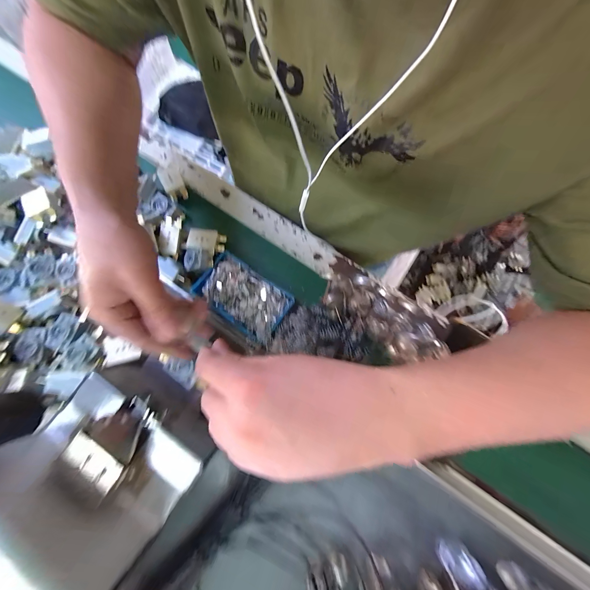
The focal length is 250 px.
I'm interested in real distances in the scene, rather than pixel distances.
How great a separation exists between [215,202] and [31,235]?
0.216m

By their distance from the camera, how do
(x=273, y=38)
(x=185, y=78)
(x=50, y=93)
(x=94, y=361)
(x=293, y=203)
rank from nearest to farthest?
(x=273, y=38) → (x=50, y=93) → (x=94, y=361) → (x=293, y=203) → (x=185, y=78)

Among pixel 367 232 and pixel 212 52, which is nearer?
pixel 212 52

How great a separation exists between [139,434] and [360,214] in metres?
0.322

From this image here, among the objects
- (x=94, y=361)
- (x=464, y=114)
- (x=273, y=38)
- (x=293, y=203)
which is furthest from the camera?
(x=293, y=203)

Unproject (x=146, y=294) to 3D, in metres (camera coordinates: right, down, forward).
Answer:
(-0.121, 0.000, 0.204)

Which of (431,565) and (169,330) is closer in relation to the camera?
(169,330)

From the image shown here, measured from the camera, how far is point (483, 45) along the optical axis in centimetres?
13.6

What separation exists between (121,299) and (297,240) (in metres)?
0.223

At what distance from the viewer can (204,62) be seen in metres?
0.254

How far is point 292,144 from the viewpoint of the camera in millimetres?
285

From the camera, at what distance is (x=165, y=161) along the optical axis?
1.236 ft

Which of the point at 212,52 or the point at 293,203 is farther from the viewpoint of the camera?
the point at 293,203

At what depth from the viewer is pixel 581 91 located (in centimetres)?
12.6

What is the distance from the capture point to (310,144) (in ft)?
0.908

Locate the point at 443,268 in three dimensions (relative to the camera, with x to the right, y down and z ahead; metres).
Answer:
(0.473, -0.084, 0.803)

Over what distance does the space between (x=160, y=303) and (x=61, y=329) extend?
0.168 metres

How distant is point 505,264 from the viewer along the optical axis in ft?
2.565

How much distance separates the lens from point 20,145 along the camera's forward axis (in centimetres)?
33.3

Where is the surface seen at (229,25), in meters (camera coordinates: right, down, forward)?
(-0.052, -0.215, 0.201)

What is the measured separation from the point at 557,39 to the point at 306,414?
0.226 metres

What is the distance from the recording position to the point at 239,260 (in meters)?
0.325

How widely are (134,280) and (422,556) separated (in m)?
0.369
